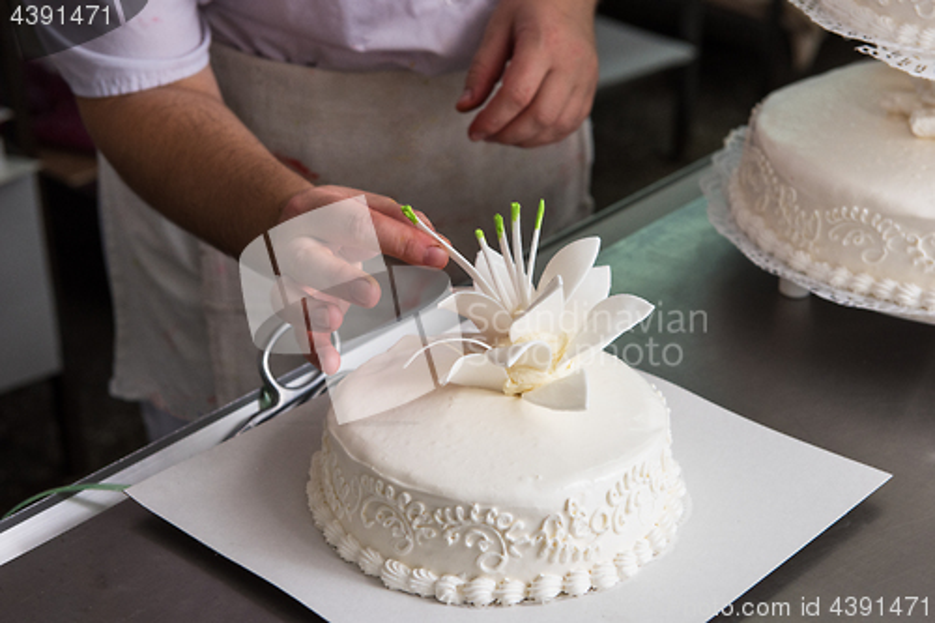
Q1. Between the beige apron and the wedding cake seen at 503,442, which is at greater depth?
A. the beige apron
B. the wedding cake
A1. A

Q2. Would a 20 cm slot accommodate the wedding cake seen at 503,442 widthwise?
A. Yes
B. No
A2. B

